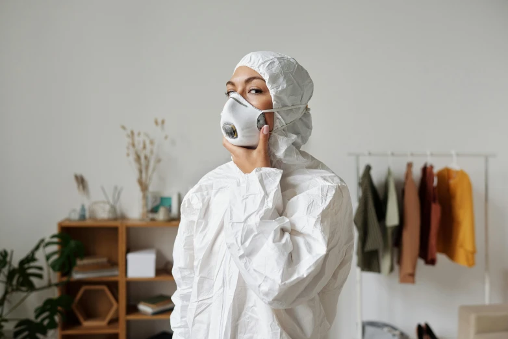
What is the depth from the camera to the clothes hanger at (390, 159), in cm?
340.4
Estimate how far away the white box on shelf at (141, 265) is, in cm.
300.2
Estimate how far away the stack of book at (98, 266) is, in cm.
299.0
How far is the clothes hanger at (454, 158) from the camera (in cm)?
332.4
